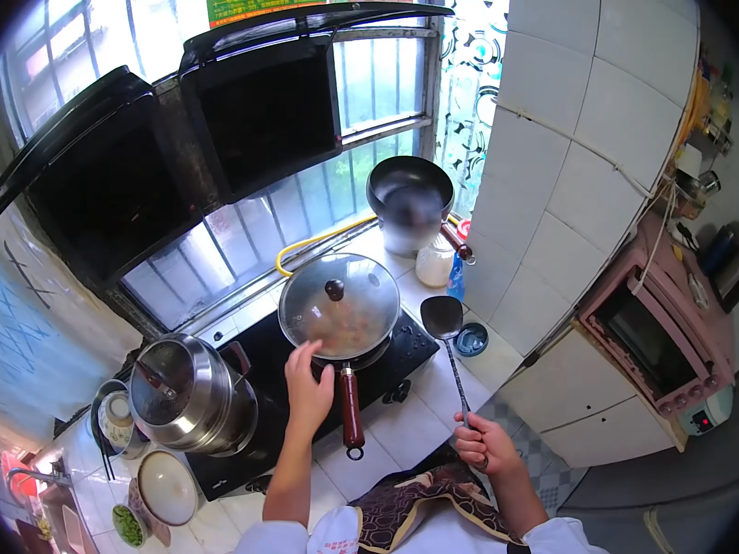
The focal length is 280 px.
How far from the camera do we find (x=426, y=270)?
0.807 metres

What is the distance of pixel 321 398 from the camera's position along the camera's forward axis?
381mm

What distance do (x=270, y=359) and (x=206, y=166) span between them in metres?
0.549

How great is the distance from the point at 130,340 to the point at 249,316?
1.338 ft

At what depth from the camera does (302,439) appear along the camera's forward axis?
349 millimetres

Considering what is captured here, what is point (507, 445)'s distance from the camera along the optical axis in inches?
13.01

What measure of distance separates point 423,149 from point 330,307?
2.174ft

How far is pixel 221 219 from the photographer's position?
5.856 metres

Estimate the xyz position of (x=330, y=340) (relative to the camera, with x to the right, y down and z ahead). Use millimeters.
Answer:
(-88, 141, 622)

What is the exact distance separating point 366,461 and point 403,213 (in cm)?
69.8

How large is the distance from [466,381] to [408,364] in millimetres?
172

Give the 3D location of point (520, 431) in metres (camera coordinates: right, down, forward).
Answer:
(0.721, 0.730, 1.062)

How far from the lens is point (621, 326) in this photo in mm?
504

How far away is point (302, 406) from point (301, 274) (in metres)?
0.326

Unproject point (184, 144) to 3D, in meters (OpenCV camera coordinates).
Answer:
(-0.384, -0.279, 0.451)

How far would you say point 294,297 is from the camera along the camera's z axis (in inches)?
23.84

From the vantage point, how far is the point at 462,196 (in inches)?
37.59

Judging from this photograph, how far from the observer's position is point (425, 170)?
2.721 feet
